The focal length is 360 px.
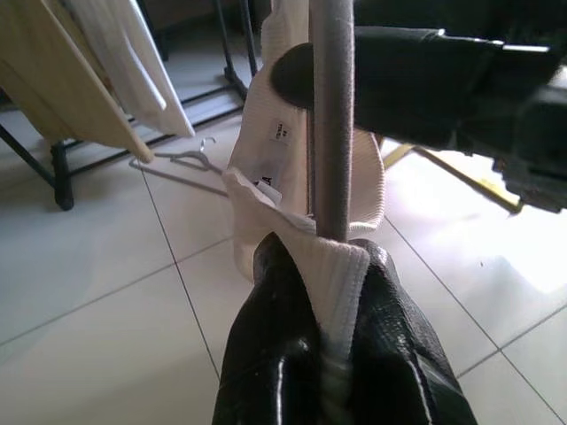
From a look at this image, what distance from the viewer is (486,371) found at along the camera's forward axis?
0.760 meters

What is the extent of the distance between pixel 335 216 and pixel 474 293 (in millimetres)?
925

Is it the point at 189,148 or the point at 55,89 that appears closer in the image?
the point at 55,89

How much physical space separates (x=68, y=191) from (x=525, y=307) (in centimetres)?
125.4

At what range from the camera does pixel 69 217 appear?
1.043 metres

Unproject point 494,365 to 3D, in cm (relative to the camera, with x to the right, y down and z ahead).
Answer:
(44.7, 33.1, 76.6)

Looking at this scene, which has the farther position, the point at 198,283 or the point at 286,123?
the point at 198,283

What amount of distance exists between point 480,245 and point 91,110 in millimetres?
1016

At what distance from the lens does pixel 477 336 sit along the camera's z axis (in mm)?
796

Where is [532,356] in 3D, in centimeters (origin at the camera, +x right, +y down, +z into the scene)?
(53.1, 31.5, 77.2)

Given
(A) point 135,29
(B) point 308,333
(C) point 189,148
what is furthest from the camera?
(C) point 189,148

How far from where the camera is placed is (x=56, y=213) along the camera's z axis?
1054 mm

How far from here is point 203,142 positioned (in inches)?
46.75

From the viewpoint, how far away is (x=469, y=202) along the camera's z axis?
988 millimetres

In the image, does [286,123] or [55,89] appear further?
[55,89]

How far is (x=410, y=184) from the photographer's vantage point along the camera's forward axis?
1025 millimetres

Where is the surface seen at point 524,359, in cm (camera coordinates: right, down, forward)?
(51.2, 32.0, 77.0)

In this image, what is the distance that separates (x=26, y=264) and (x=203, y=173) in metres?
0.531

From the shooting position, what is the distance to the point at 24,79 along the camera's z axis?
33.90 inches

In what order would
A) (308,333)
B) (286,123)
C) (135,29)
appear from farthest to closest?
(135,29), (286,123), (308,333)

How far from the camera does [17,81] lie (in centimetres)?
89.0

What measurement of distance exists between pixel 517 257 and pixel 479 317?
0.203m

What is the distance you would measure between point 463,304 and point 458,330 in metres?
0.067
